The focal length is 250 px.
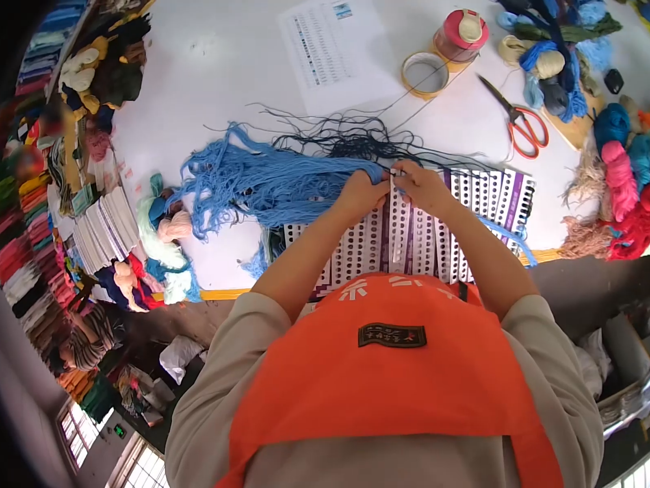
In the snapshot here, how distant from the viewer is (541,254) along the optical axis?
1.498 feet

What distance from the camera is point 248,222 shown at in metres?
0.66

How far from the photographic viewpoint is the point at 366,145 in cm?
48.6

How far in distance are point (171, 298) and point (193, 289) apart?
0.456 feet

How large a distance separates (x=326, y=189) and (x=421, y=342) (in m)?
0.38

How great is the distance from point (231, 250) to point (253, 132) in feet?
1.16

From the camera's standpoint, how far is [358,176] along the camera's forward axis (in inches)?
17.16

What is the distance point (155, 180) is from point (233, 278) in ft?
1.44

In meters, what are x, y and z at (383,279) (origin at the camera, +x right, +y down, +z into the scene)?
(0.066, 0.041, 0.276)

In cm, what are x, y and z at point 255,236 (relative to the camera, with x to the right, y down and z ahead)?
(-19.2, -2.0, 67.3)

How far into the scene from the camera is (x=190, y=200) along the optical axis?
0.68m

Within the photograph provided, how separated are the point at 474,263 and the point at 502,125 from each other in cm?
31.1

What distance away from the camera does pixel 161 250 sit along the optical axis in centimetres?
71.7

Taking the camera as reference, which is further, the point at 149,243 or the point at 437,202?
the point at 149,243

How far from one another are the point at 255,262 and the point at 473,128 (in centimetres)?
65.1

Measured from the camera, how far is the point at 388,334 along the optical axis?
0.21 metres

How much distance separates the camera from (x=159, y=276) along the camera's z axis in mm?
851

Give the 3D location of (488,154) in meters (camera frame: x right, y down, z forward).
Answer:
(0.336, -0.190, 0.416)

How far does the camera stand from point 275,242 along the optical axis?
603 millimetres
